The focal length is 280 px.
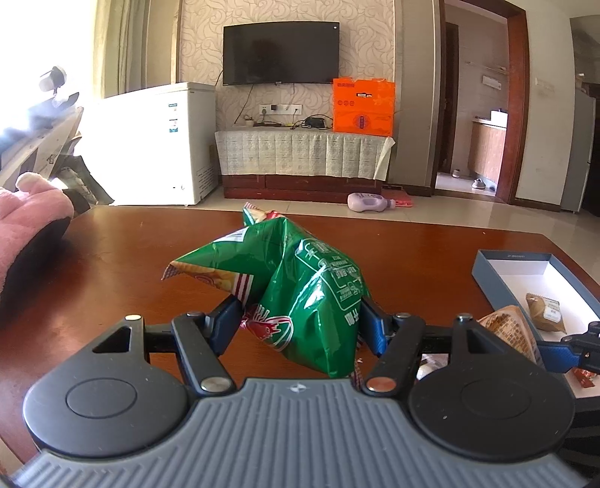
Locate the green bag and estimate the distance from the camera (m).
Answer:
[303, 285], 0.127 m

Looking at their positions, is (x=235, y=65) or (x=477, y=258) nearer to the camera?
(x=477, y=258)

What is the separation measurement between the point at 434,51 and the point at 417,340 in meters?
2.530

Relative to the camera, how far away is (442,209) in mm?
2029

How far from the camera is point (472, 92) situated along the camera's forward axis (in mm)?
2925

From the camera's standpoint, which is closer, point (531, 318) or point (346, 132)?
point (531, 318)

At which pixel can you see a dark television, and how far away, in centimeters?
(281, 52), 189.6 centimeters

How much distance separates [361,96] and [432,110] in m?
0.786

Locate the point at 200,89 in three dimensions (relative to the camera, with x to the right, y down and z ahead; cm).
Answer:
(-72.3, -104.7, 174.2)

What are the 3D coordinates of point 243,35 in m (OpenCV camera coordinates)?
(-0.464, -1.632, 1.840)

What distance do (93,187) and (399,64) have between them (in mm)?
2304

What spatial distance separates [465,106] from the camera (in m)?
3.033

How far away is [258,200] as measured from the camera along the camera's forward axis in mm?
2070

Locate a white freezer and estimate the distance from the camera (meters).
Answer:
(157,142), 1.724 meters

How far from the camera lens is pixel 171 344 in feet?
0.286

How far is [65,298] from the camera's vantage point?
295 mm

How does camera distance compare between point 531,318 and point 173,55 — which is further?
point 173,55

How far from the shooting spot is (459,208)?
2.064 m

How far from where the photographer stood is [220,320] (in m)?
0.110

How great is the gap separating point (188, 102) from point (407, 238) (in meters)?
1.703
